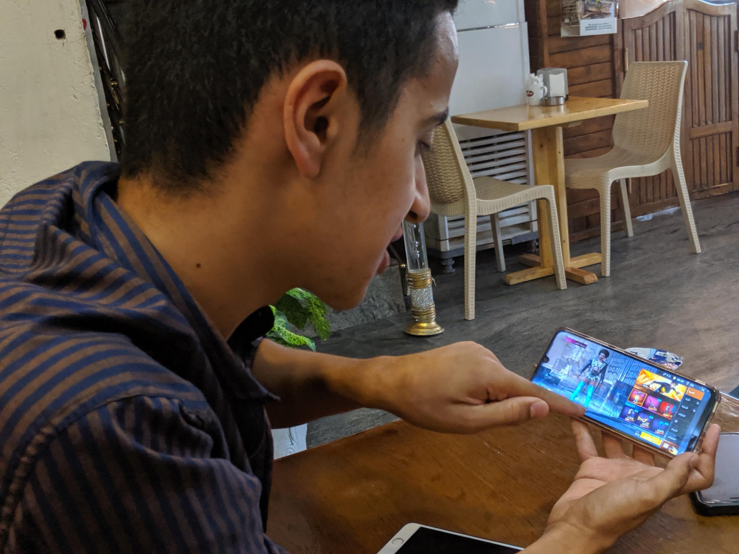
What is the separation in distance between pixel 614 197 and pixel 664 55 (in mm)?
1052

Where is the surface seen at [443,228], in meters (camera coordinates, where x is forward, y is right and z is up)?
(4.12, 0.45, 0.30)

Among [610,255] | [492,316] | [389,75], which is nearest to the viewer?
[389,75]

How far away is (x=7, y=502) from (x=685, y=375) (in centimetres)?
75

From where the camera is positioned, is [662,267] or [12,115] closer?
[12,115]

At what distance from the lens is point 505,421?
0.82 metres

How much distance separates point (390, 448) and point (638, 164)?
11.4 feet

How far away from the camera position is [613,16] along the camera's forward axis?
4250mm

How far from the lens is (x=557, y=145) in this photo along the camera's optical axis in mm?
3746

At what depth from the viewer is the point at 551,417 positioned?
93cm

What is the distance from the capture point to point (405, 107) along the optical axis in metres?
0.62

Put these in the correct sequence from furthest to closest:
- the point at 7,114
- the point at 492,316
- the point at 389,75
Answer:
the point at 492,316, the point at 7,114, the point at 389,75

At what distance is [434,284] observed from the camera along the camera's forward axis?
149 inches

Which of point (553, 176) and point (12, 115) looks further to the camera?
point (553, 176)

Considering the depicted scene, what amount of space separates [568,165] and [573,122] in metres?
0.39

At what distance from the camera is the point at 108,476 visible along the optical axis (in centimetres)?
41

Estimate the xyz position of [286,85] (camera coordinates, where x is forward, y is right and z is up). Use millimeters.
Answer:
(560, -69, 159)

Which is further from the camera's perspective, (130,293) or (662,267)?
(662,267)

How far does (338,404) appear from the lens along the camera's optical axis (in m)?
1.01

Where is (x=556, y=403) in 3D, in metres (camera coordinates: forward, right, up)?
(0.84, 0.23, -0.16)

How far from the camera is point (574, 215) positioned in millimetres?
4570

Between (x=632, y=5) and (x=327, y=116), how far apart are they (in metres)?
4.49

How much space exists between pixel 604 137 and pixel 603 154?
227mm
